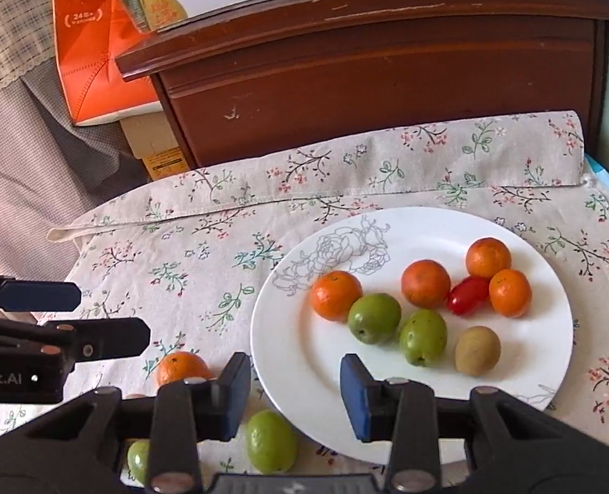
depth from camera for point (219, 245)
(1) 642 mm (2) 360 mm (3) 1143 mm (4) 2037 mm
(2) 360 mm
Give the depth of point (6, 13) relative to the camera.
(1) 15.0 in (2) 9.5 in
(1) 15.0 in
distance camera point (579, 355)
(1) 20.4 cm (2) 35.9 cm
(1) 20.4 cm
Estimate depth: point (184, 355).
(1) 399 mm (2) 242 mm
(2) 242 mm
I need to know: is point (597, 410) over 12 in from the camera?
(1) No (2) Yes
(1) No
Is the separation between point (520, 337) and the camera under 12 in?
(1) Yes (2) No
(1) Yes
